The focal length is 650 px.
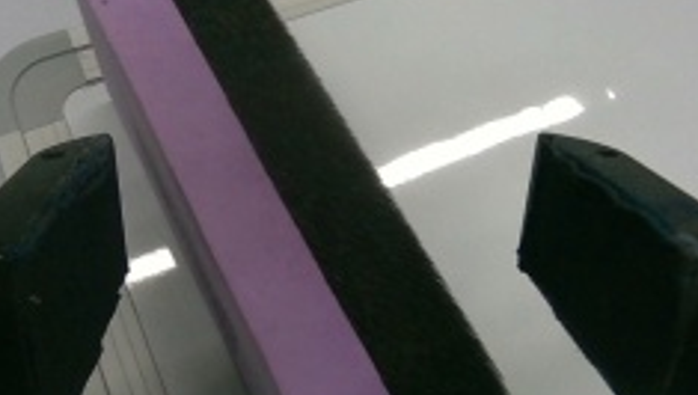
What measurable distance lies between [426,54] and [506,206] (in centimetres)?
4.8

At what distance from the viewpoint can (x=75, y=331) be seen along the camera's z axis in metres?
0.084

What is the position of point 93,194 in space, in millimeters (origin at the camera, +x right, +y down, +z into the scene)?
(-37, 0, 91)

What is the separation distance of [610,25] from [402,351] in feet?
0.471

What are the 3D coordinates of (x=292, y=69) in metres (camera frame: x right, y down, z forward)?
(-0.010, -0.021, 0.109)

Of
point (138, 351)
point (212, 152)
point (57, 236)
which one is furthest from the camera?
point (138, 351)

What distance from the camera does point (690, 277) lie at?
7.8cm

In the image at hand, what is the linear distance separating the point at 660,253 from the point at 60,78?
0.139m

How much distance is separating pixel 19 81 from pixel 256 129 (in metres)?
0.087

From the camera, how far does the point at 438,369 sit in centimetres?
8.9

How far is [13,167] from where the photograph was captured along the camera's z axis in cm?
14.5

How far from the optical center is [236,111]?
104mm

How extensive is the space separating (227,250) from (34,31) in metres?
0.122

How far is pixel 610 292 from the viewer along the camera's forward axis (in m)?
0.092

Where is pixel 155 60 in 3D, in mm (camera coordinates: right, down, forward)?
(-33, -23, 107)

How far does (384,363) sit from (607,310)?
3.2 centimetres

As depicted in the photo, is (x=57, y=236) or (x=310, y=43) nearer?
(x=57, y=236)

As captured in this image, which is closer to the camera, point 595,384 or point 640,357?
point 640,357

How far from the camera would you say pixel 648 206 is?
86mm

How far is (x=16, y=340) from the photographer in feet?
0.231

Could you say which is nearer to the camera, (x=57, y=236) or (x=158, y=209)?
(x=57, y=236)

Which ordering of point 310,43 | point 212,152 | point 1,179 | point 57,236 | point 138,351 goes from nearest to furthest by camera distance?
point 57,236 < point 212,152 < point 138,351 < point 1,179 < point 310,43

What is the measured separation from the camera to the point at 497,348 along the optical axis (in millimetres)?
145
